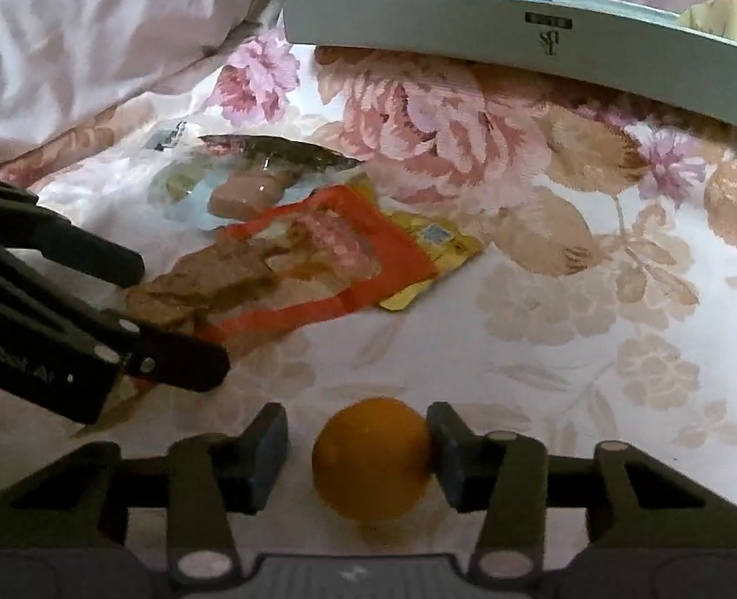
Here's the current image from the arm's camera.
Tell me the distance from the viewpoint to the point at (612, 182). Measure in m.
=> Close to 0.231 m.
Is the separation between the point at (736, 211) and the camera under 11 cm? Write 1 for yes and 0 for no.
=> 0
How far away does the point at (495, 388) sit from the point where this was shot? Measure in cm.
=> About 17.2 cm from the camera.
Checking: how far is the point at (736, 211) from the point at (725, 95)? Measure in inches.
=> I get 2.2 in.
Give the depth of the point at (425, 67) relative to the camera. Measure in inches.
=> Somewhere near 11.0 in.
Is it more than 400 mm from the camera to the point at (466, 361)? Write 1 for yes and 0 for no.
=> 0
